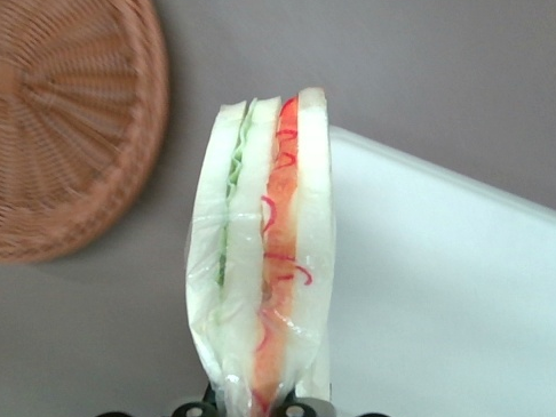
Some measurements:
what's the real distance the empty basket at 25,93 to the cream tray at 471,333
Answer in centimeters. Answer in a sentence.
The distance from the empty basket at 25,93 to the cream tray at 471,333 is 44.1 centimetres.

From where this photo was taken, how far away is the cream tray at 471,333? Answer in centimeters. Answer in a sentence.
The camera sees the cream tray at 471,333 at a depth of 39.5 centimetres.

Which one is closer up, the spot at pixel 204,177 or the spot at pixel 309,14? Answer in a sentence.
Looking at the spot at pixel 204,177 and the spot at pixel 309,14, the camera sits closer to the spot at pixel 204,177.

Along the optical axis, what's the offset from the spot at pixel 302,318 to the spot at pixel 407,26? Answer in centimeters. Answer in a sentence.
Taking the spot at pixel 302,318 as the reference, the spot at pixel 407,26 is farther away by 23.0 centimetres.

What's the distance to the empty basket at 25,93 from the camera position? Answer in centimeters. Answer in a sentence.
The range from the camera to the empty basket at 25,93 is 38.0 centimetres.

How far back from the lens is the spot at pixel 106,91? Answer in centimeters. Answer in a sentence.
From where the picture was taken, the spot at pixel 106,91 is about 37.3 centimetres away.

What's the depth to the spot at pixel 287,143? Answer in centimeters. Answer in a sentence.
The spot at pixel 287,143 has a depth from the camera of 16.7 centimetres.

